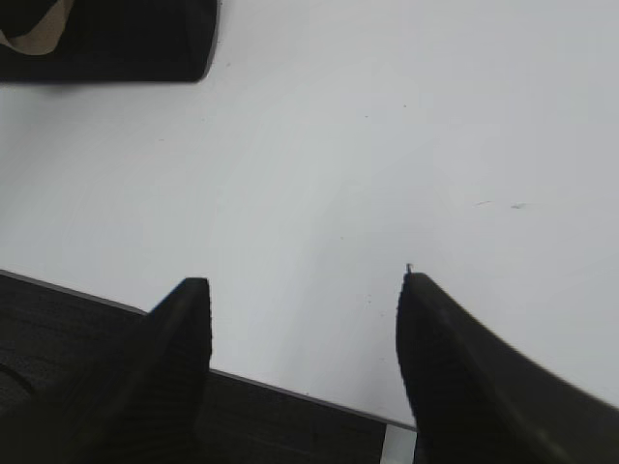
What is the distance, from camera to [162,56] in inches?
15.98

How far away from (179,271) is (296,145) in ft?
0.473

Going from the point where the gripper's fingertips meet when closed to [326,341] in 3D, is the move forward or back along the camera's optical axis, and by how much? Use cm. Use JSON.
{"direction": "forward", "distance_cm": 20.7}

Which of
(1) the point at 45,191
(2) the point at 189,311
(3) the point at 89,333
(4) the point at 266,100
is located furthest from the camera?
(3) the point at 89,333

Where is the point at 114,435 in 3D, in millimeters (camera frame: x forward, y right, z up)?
(61, -25, -28)

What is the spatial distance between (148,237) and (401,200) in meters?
0.200

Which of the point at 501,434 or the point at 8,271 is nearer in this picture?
the point at 501,434

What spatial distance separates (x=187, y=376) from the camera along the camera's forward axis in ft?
0.319

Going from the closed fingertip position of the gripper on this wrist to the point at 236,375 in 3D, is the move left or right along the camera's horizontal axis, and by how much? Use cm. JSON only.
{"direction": "left", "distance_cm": 4.8}

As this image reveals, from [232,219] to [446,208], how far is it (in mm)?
171

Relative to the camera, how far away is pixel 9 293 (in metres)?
1.160

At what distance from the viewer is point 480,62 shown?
46.5 cm

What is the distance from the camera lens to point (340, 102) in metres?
0.433

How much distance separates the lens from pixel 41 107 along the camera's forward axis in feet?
1.364

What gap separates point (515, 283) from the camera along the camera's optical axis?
35.5cm

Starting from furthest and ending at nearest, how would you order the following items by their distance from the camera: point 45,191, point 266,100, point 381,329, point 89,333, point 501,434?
point 89,333, point 266,100, point 45,191, point 381,329, point 501,434

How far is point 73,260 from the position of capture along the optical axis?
34.9cm

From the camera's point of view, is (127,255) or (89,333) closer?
(127,255)

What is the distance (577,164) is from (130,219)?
37.3 cm

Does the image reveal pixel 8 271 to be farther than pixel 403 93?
No

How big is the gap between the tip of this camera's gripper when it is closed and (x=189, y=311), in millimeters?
34

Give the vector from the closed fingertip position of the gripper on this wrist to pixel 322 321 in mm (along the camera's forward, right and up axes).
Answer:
(213, 9, -50)

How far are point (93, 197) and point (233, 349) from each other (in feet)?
0.547

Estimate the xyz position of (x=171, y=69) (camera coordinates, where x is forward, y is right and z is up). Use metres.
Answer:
(0.416, -0.122, 0.127)

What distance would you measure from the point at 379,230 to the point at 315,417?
79.5cm

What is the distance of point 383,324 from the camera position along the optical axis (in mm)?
336

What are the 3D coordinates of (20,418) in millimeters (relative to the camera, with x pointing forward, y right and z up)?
(64, -39, -27)
